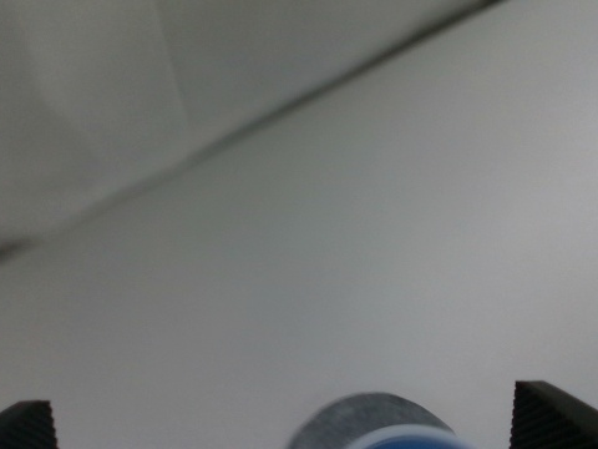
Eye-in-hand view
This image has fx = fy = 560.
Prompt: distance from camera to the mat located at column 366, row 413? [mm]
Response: Roughly 264 mm from the viewpoint.

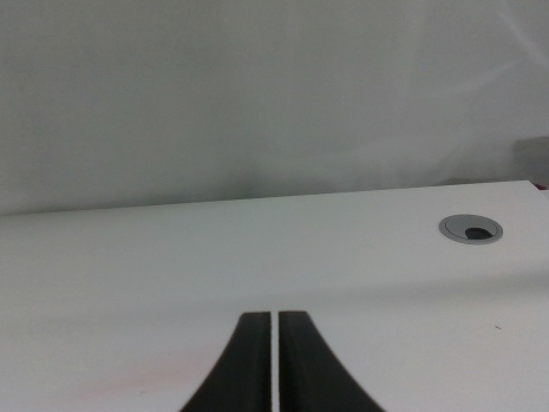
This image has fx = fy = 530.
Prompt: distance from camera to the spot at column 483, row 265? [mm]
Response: Roughly 469 mm from the viewpoint.

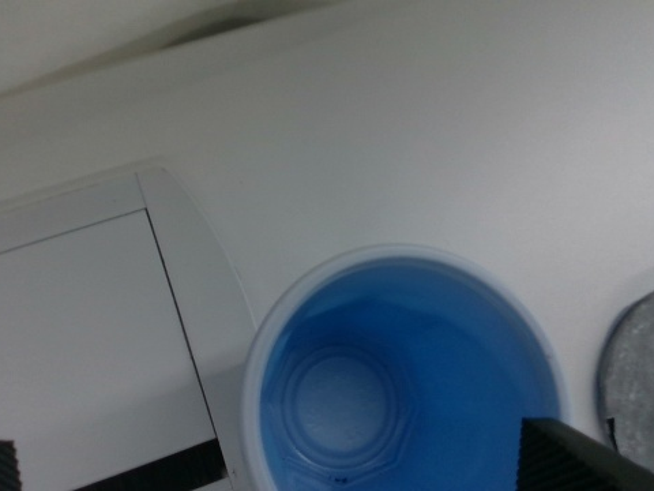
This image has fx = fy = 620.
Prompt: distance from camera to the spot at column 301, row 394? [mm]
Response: Roughly 214 mm from the viewpoint.

